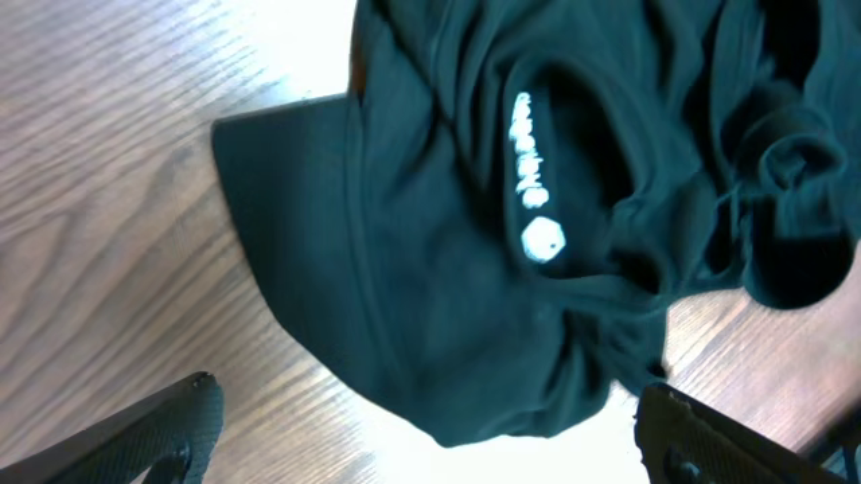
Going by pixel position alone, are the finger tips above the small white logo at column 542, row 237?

no

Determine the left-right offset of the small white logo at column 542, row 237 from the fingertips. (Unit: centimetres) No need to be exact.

right 5

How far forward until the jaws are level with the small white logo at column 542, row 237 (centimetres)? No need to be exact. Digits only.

11

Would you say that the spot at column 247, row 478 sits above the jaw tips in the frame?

no

